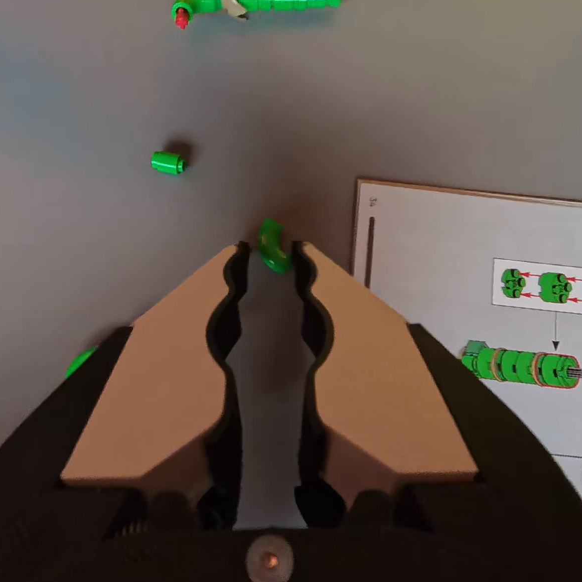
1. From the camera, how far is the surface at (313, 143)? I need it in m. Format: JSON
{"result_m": 0.160}
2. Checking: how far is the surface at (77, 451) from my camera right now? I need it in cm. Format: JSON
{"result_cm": 6.7}
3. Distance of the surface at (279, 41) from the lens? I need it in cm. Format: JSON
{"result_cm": 16.4}
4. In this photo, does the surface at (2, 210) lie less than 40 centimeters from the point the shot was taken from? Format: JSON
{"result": true}
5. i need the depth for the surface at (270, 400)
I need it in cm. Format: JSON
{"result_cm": 14.9}
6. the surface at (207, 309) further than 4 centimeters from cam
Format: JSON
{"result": true}
